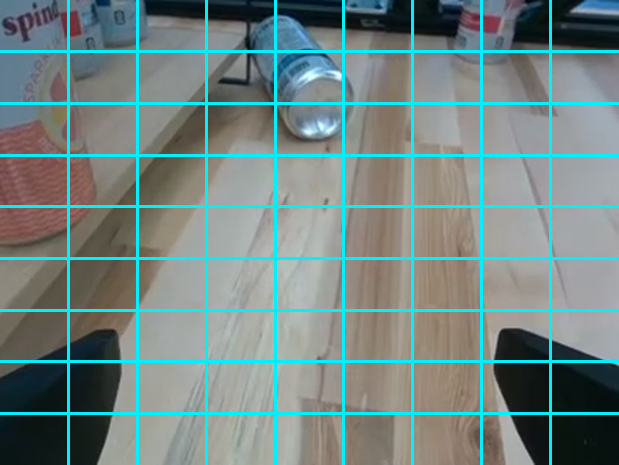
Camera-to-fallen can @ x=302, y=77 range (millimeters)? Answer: About 419mm.
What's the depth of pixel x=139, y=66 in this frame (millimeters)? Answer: About 423mm.
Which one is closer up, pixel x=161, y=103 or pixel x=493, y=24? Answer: Pixel x=161, y=103.
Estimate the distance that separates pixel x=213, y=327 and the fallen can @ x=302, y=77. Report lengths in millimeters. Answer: About 227mm.
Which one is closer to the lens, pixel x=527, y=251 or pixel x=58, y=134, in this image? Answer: Pixel x=58, y=134.
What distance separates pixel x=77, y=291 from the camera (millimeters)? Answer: About 287mm.
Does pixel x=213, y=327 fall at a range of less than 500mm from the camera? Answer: Yes.
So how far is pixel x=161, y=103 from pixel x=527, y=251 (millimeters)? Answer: About 261mm.
